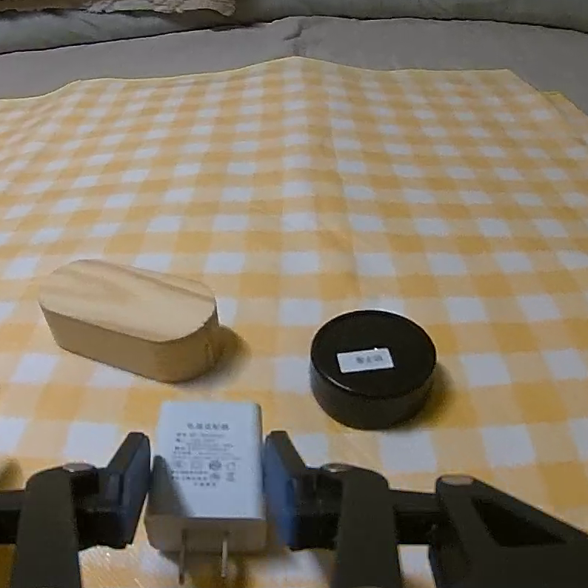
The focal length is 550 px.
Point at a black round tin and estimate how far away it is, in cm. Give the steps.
Pixel: (374, 365)
Edge pixels: (310, 369), (434, 369)
Apparent span = 434 − 310 = 124 px
Real span ≈ 4.7 cm
Depth = focal length × real span ÷ apparent span = 550 × 4.7 ÷ 124 = 20.8 cm
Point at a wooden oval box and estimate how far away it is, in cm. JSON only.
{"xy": [129, 317], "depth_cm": 22.4}
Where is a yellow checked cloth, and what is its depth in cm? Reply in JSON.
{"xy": [274, 180], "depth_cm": 35.5}
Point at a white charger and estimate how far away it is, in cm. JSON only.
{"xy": [209, 472], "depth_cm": 13.6}
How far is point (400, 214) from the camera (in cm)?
31.2
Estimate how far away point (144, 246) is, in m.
0.309
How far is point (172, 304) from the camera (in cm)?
22.6
